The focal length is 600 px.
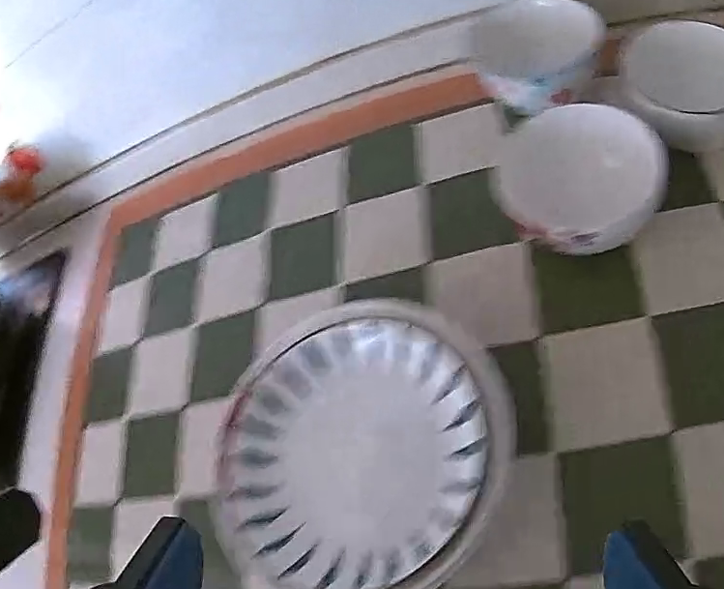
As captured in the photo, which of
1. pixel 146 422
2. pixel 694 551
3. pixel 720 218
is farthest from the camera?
pixel 146 422

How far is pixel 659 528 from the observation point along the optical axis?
11.77 inches

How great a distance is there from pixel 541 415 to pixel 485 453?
63 millimetres

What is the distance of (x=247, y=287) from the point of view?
534 millimetres

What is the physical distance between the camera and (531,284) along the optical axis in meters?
0.414

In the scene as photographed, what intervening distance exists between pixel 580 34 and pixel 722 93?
0.422ft

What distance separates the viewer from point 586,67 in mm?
426

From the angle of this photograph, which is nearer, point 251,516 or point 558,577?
point 558,577

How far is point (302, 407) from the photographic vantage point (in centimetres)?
41.7

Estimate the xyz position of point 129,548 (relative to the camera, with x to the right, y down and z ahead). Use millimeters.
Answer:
(-206, 213, 457)

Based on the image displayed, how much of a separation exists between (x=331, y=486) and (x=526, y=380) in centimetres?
14.8

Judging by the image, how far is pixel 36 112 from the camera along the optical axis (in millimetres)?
615

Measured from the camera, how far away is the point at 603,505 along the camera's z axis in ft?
1.053

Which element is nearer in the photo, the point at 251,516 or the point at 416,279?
the point at 251,516

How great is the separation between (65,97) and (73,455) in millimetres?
392

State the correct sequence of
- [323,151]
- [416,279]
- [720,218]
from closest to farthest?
[720,218] < [416,279] < [323,151]

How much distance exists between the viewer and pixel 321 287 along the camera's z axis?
49.5cm

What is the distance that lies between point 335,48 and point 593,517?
0.487m

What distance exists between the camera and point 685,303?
0.357 m

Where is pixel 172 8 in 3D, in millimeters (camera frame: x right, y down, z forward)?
(-186, -282, 518)

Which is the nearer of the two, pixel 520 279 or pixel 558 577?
pixel 558 577

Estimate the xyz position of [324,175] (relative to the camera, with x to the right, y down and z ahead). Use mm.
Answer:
(-36, -113, 562)

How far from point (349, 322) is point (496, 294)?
10.7 centimetres
